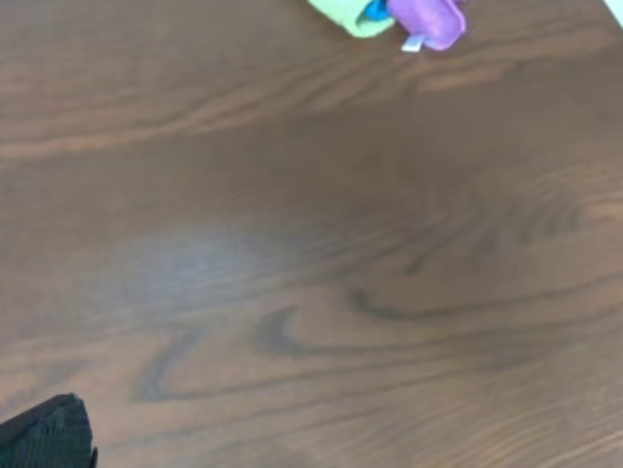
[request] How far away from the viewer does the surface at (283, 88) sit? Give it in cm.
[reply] The surface at (283, 88) sits about 54.7 cm away.
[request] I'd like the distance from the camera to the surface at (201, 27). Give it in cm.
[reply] The depth is 57.3 cm.
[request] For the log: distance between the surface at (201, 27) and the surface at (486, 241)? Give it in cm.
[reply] 34.8 cm
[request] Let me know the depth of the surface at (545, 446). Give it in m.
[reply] It's about 0.416 m away.
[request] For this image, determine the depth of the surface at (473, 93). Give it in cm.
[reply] About 56.1 cm.
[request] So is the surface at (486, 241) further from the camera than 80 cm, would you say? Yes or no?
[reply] no
